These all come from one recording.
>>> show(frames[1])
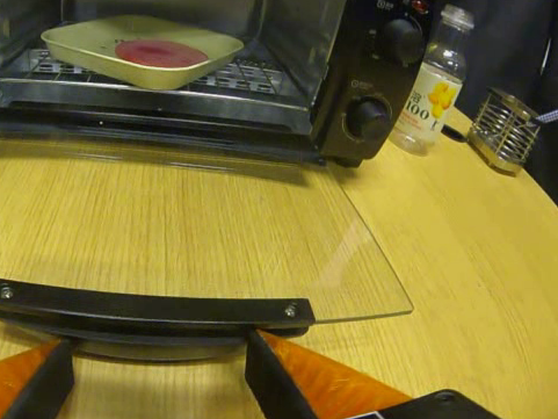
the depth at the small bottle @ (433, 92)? 34.5 cm.
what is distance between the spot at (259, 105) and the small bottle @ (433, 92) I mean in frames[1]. 19.7 cm.
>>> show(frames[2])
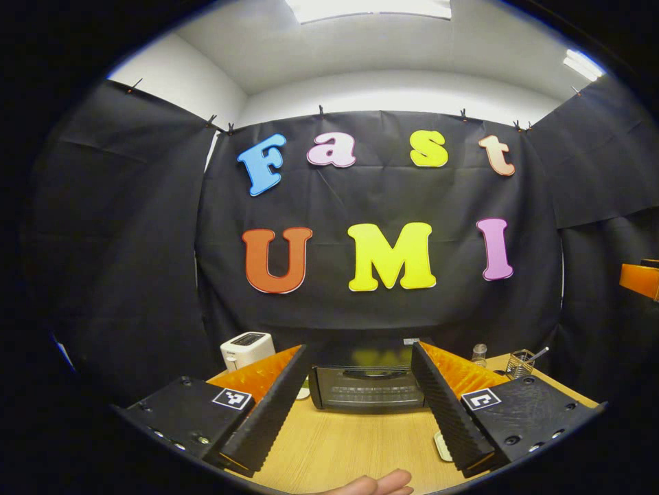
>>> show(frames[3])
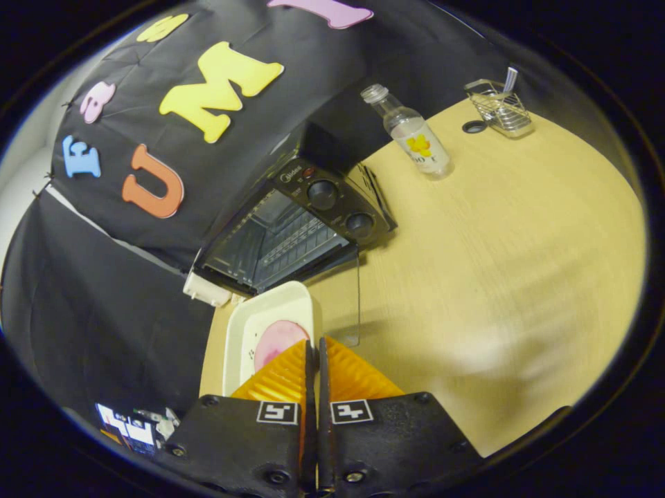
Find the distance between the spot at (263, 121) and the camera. 51.6 cm.
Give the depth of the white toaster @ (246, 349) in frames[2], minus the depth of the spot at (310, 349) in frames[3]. 45.3 cm.
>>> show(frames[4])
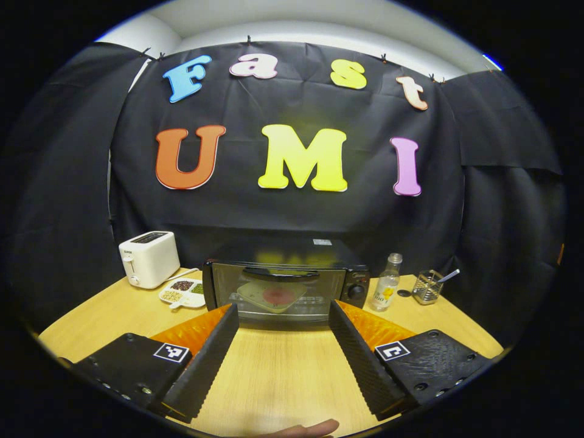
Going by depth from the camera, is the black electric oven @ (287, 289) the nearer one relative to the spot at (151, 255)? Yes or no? Yes.
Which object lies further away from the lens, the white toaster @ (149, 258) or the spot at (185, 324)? The white toaster @ (149, 258).
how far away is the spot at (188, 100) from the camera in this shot 61.4 cm.
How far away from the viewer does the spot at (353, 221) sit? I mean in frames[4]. 73.2 cm.
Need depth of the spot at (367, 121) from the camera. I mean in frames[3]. 53.6 cm.
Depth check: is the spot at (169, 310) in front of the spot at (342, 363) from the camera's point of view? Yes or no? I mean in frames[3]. No.
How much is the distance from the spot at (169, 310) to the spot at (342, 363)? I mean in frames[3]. 105.0 cm.
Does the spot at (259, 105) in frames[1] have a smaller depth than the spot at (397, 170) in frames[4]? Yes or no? Yes.
